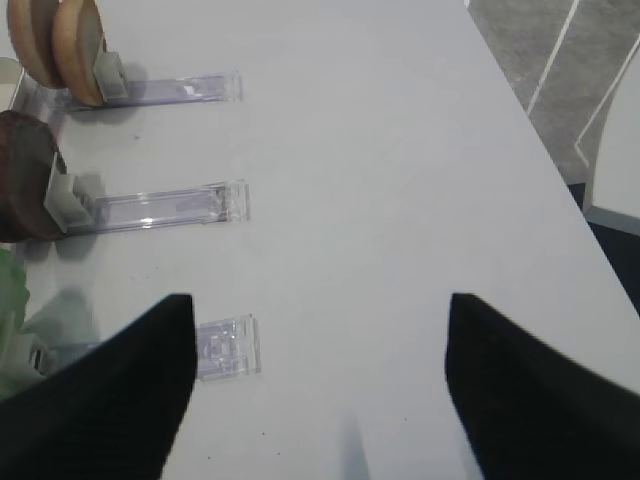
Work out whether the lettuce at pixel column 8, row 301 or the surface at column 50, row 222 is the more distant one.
The surface at column 50, row 222 is the more distant one.

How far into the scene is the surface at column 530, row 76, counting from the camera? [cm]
About 169 cm from the camera.

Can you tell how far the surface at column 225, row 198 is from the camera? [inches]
Maybe 16 in.

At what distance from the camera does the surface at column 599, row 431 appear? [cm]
6 cm or so.

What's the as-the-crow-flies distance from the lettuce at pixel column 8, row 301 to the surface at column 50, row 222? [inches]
I get 3 in.

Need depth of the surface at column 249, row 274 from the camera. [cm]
36 cm.

